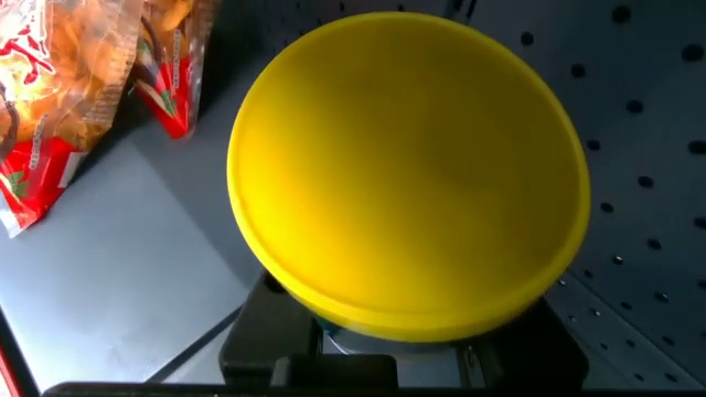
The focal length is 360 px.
- Find the depth of the point at [447, 229]. Use cm. Number only.
= 6.2
- Find the depth of the point at [83, 79]. Use cm. Number only.
= 25.2
- Find the depth of the point at [655, 289]. Use cm. Number only.
= 18.9
- Find the depth of the point at [344, 176]. Use cm. Number only.
= 6.7
- Find the depth of the point at [536, 205]. Use cm. Number only.
= 6.4
